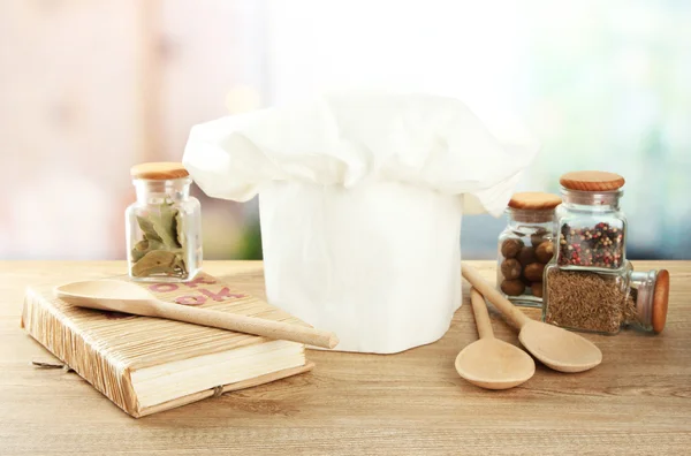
Q1. For a 10 cm opening, is the glass jar with bay leaves seen at [162, 225] narrow enough?
A1. yes

Q2. How long is the wooden jar lid seen at [660, 301] in reality? Give it in cm.
A2. ~5.4 cm

Q3. Between the glass jar with bay leaves seen at [162, 225] and the wooden spoon seen at [182, 312], which is nearer the lens?
A3. the wooden spoon

Q4. The glass jar with bay leaves seen at [162, 225] and the wooden spoon seen at [182, 312]: which is the larger item?
A4. the wooden spoon

Q5. What is the longest dimension of the old book seen at [162, 347]? Give it in cm.
A5. ~21.4 cm

